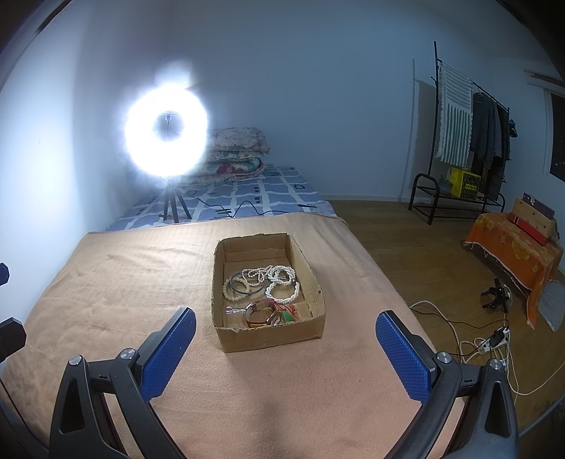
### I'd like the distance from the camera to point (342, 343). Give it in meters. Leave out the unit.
0.328

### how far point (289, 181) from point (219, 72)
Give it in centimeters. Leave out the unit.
106.4

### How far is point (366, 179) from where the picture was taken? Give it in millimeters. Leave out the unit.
1872

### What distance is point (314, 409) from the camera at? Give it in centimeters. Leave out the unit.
23.2

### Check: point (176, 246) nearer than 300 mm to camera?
no

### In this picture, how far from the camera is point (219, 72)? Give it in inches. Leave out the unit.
47.8

